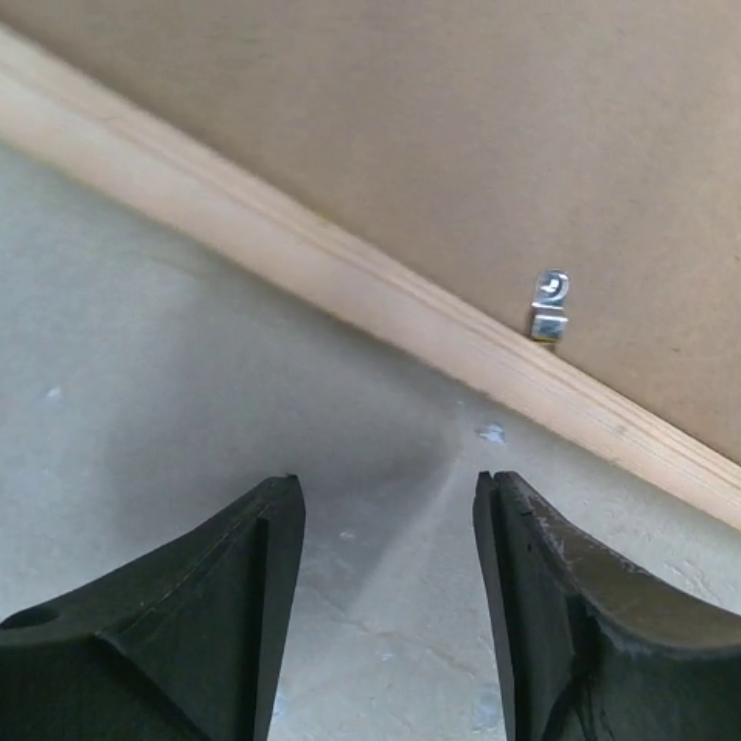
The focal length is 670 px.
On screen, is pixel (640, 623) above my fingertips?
No.
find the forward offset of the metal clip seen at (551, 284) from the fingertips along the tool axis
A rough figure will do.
~4 centimetres.
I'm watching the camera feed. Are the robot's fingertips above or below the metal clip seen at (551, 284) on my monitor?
Below.
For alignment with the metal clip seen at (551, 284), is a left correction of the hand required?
No.
